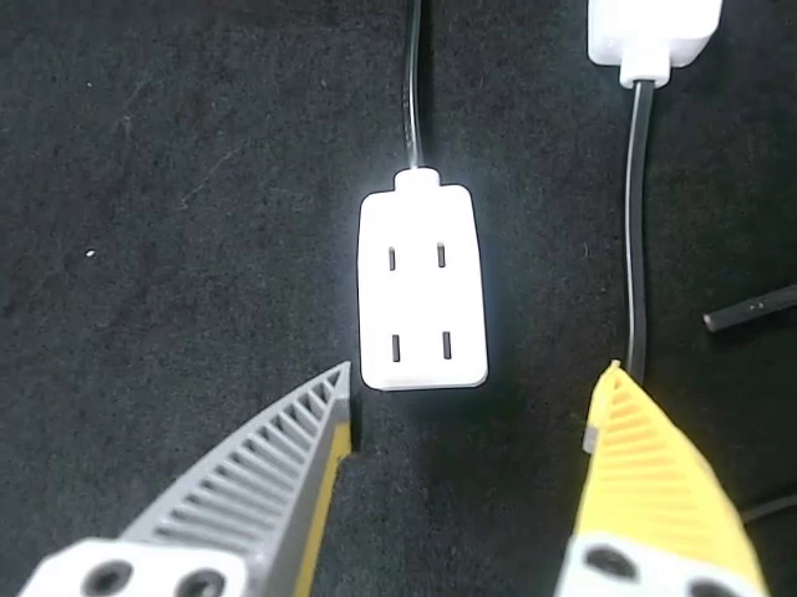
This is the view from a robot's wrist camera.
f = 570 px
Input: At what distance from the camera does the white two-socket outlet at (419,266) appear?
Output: 133 mm.
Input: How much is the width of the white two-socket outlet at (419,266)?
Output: 28 mm.
